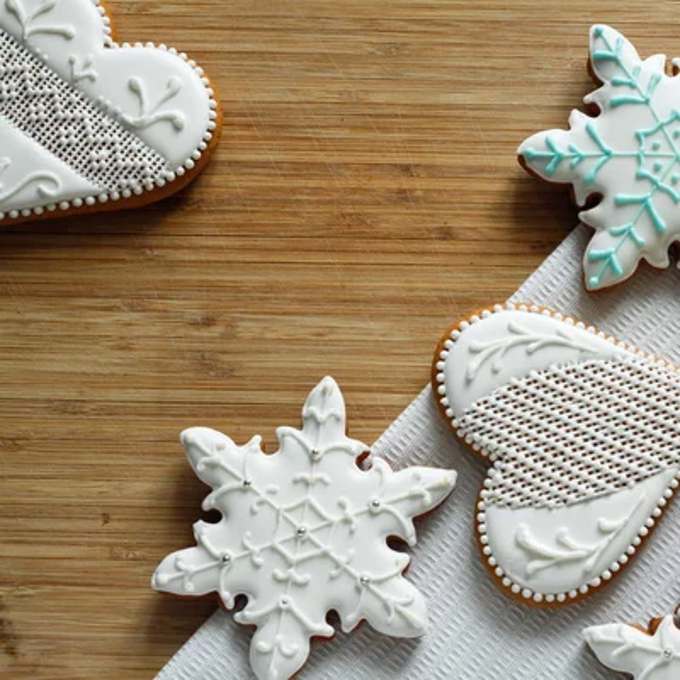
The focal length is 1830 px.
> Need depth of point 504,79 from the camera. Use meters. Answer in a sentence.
The camera sees point 504,79 at a depth of 0.577 meters.
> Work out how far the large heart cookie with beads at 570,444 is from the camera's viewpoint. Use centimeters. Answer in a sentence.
The large heart cookie with beads at 570,444 sits 55.5 centimeters from the camera.
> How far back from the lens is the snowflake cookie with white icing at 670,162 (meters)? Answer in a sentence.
The snowflake cookie with white icing at 670,162 is at a depth of 0.562 meters.
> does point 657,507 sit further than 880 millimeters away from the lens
No.
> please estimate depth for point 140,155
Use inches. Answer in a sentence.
Point 140,155 sits 22.3 inches from the camera.
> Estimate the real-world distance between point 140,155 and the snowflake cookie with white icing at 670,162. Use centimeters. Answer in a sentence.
distance from point 140,155 to the snowflake cookie with white icing at 670,162 is roughly 16.4 centimeters
